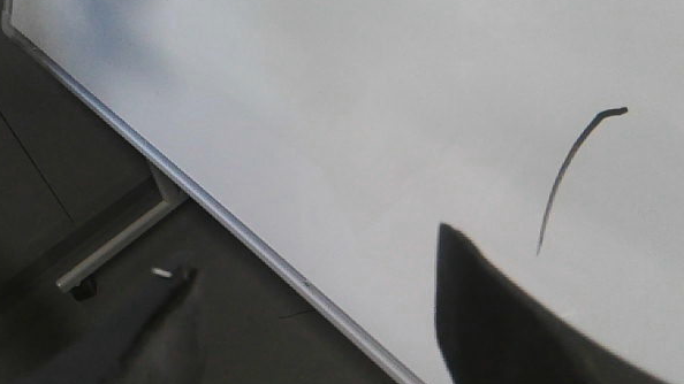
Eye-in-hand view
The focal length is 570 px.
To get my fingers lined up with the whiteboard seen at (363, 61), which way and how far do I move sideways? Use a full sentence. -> The TCP must translate sideways to align with the whiteboard seen at (363, 61), by 34 mm to the right.
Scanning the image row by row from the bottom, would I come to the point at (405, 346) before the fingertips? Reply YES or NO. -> YES.
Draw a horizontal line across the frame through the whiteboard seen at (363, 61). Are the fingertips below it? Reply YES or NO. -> YES.
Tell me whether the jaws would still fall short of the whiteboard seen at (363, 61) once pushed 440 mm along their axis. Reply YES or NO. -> NO.
